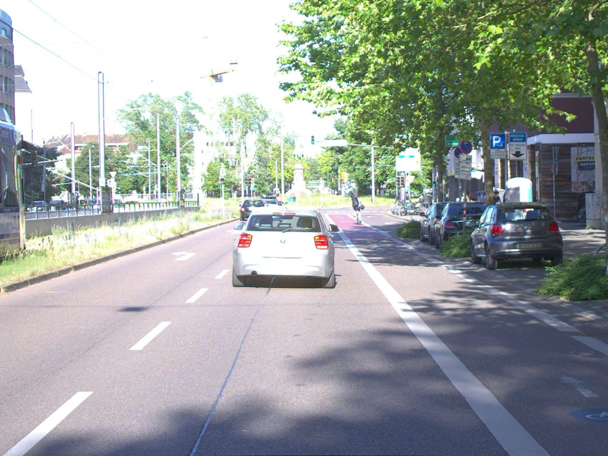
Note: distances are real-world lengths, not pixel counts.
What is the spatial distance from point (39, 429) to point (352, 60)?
1115 inches

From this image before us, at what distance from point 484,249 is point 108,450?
23740 mm

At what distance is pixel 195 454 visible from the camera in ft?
26.7

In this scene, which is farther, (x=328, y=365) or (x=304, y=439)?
(x=328, y=365)

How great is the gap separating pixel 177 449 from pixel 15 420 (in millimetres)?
1612

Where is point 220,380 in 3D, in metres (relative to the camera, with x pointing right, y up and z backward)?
(-0.73, -1.33, -11.43)

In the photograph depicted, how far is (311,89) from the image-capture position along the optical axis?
115ft

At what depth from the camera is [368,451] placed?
8.37m

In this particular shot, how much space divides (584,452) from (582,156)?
56550mm

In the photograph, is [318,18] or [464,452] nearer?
[464,452]

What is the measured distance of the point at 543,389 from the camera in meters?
11.2

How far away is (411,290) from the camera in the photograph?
78.1ft

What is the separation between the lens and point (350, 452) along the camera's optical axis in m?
8.28

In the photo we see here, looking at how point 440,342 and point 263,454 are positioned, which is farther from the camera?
point 440,342

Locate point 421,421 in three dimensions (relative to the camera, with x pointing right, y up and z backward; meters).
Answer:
(0.85, -1.40, -9.43)

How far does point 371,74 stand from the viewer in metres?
34.5

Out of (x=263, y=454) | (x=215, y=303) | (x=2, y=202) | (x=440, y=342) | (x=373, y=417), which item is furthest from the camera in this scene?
(x=2, y=202)

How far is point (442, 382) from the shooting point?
11.6m

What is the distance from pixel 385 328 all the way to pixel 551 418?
674 cm

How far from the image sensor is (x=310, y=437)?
28.8 feet

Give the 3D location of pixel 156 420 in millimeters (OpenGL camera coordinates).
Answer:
(-1064, -1379, -9423)

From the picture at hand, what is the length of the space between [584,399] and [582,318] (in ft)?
26.5

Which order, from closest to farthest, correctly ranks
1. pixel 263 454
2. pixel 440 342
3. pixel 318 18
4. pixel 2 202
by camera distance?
pixel 263 454
pixel 440 342
pixel 2 202
pixel 318 18
